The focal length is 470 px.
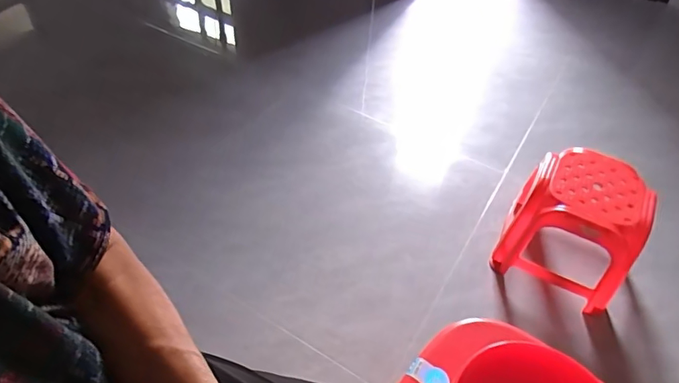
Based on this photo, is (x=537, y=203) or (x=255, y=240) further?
(x=255, y=240)

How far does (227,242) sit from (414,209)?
54.4 centimetres

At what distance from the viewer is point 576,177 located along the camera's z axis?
1.119 meters

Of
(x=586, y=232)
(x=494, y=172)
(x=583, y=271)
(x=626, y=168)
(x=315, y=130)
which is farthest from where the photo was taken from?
(x=315, y=130)

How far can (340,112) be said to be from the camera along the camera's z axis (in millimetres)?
1704

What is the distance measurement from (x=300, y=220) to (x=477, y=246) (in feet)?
1.632

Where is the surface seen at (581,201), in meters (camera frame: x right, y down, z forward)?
(0.546, 0.022, 1.065)

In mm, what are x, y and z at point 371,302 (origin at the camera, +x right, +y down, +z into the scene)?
(77, 268, 1143)

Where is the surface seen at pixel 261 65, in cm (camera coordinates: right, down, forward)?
(-34.7, -55.8, 209.3)

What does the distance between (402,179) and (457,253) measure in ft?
1.086

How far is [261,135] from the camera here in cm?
165.9

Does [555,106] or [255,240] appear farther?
[555,106]

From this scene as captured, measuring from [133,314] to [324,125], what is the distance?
1.365 m

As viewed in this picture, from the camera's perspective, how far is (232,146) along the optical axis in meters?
1.626

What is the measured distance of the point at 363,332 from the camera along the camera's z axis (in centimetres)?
108.0

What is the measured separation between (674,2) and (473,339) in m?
2.482

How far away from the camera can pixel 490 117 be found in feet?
5.554

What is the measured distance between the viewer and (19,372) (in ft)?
0.856

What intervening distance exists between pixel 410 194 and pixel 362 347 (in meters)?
0.537

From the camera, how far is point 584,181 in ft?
3.653

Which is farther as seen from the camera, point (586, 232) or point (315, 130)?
point (315, 130)

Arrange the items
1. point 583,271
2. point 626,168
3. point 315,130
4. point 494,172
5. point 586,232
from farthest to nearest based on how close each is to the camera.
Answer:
1. point 315,130
2. point 494,172
3. point 583,271
4. point 626,168
5. point 586,232

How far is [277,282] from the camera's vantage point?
1198 millimetres
